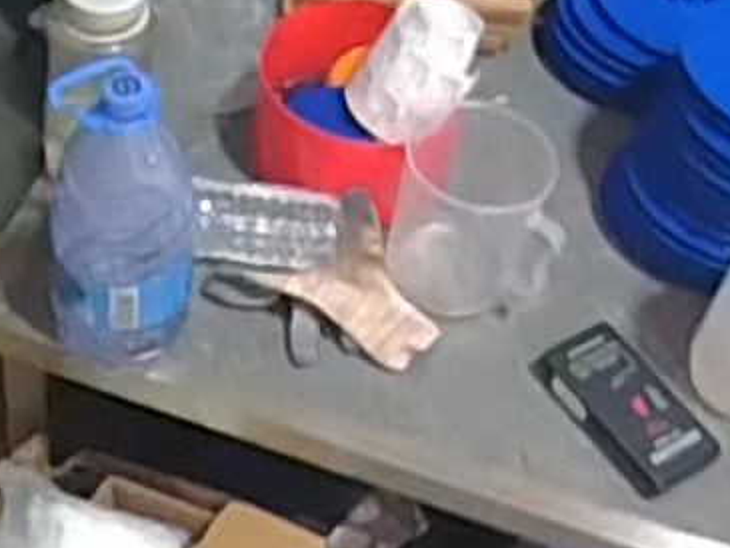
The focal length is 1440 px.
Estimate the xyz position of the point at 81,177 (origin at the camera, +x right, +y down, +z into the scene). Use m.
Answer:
(-0.190, -0.065, 0.951)

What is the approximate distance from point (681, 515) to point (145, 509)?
1.373ft

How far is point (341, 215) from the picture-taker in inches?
44.24

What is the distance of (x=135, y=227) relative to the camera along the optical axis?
3.199ft

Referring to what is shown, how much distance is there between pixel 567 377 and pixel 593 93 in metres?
0.30

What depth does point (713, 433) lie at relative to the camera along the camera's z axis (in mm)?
1070

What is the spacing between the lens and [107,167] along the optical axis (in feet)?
3.11

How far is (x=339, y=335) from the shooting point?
107.7 centimetres

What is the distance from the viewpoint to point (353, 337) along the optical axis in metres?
1.07

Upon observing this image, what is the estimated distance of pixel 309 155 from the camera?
3.709 feet

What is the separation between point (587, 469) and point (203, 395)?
0.933 ft

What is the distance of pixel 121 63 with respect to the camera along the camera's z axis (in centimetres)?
93.2

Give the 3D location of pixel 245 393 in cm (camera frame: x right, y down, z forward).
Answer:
(-9.1, 8.9, 108.9)

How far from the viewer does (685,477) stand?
1046 millimetres

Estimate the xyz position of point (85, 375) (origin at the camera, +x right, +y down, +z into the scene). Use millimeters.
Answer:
(-217, 78, 1106)
